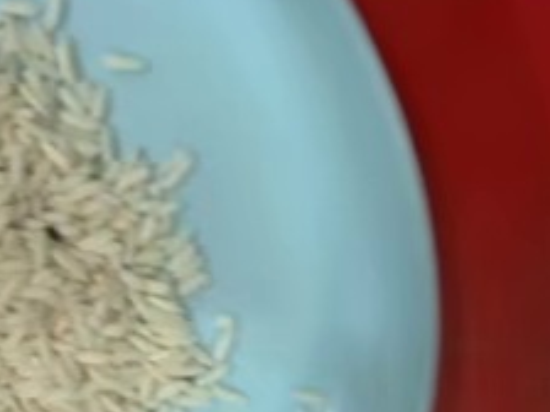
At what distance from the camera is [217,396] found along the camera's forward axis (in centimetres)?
13.3

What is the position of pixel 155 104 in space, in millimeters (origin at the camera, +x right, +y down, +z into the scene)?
(-18, -15, 119)

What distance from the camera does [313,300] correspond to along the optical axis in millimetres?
128

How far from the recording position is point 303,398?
0.133 meters

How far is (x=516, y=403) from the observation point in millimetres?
135

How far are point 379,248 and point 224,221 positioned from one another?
24mm

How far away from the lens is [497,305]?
5.12 inches

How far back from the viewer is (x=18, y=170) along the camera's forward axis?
11.7cm

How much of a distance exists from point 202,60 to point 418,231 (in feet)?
0.138

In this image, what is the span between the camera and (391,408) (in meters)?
0.130

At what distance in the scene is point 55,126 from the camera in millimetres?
118

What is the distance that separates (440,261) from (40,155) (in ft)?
0.210

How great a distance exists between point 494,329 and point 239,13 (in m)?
0.065

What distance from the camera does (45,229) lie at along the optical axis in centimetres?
12.0

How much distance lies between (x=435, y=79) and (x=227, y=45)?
0.031 metres

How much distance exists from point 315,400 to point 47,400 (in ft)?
0.147

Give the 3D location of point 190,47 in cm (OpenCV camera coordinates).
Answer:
(-1.2, -2.2, 11.5)

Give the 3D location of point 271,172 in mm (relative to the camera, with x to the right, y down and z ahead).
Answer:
(-1, -5, 121)
